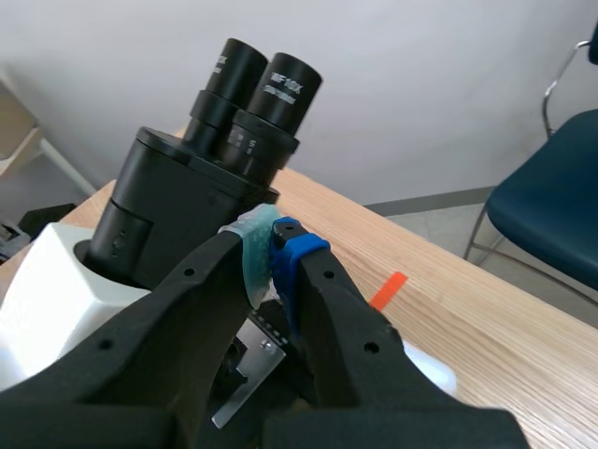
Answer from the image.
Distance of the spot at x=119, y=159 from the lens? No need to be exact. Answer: Somewhere near 1.43 m.
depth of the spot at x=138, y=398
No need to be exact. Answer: The depth is 0.07 m.
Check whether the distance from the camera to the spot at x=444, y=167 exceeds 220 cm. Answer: No.
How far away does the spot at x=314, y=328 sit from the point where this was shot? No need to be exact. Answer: The depth is 0.09 m.
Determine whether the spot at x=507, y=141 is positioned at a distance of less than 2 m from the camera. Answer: Yes.
